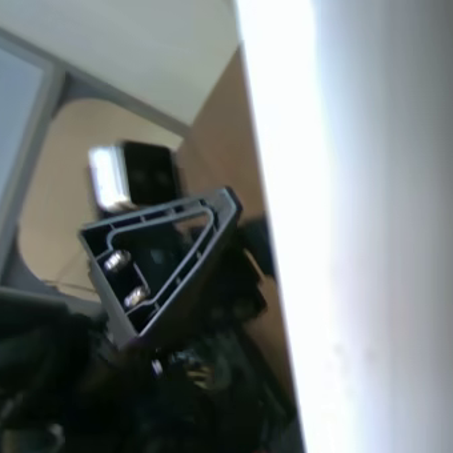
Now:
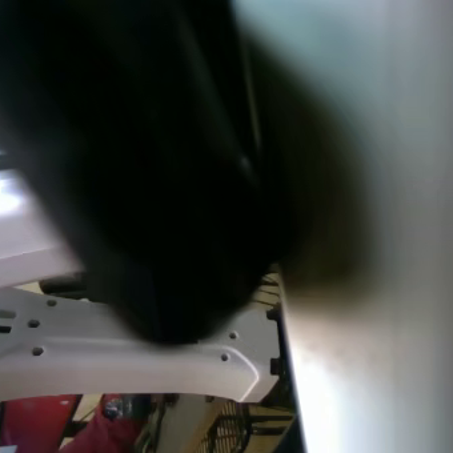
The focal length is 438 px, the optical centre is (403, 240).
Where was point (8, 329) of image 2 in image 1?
out of view
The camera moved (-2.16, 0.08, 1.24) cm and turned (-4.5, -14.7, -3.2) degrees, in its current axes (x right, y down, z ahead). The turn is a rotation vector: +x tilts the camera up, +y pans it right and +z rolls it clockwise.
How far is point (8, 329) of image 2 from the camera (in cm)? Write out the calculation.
Same point in image 1: out of view, so can't triangulate
Depth by eye ≈ 26.3 cm
